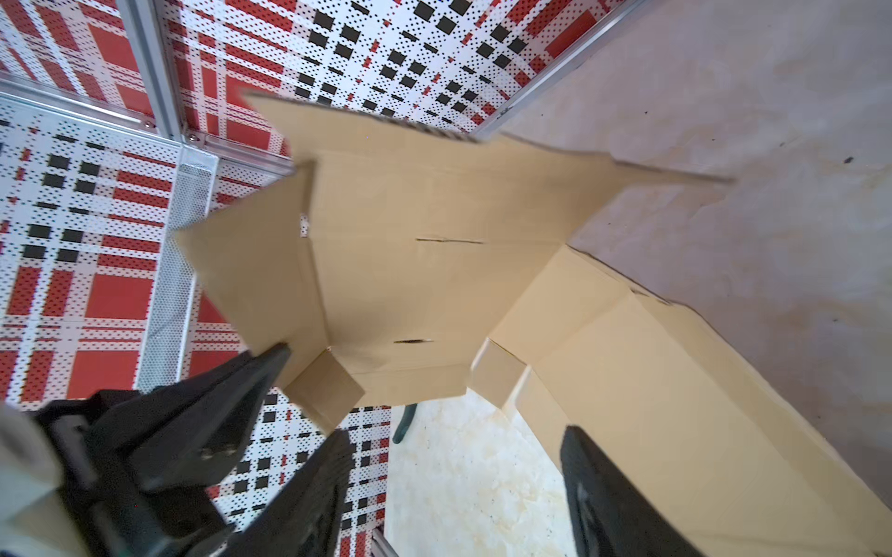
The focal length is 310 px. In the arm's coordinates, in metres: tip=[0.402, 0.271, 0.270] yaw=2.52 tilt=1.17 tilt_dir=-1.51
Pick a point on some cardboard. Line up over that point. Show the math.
Cardboard: at (441, 217)
Spot straight below the gripper: (733, 409)
Error right in the picture ≈ -0.037 m
Error up in the picture ≈ 0.096 m
Picture right, in the arm's axes = (cos(yaw), sin(yaw)) = (cos(2.52), sin(2.52)) = (-0.813, 0.582)
Picture up, in the arm's axes = (-sin(yaw), cos(yaw)) = (-0.582, -0.813)
Move = error right * picture right + error up * picture up = -0.037 * (-0.813, 0.582) + 0.096 * (-0.582, -0.813) = (-0.026, -0.100) m
New position = tip + move = (0.402, 0.271) + (-0.026, -0.100) = (0.376, 0.171) m
Distance to move = sqrt((-0.026)^2 + (-0.100)^2) = 0.103 m
Already lined up (within 0.02 m)? 0.103 >= 0.02, so no
